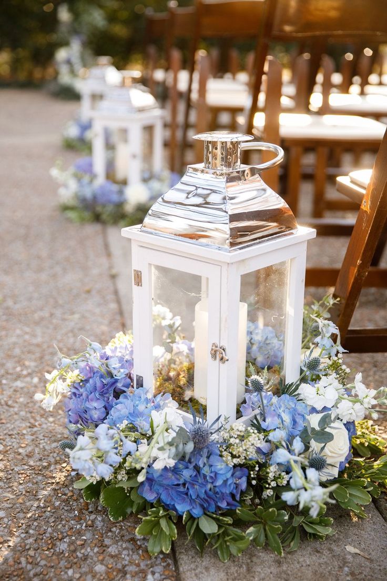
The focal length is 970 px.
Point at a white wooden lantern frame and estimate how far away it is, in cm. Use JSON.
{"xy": [217, 303], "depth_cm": 125.2}
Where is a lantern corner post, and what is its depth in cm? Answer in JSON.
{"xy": [230, 341], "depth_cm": 126.4}
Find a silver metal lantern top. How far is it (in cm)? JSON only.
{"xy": [223, 197], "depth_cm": 125.4}
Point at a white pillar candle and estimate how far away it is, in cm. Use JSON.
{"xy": [205, 354], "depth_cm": 133.8}
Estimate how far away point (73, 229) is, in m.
2.778
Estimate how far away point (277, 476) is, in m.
1.280
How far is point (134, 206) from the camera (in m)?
2.737
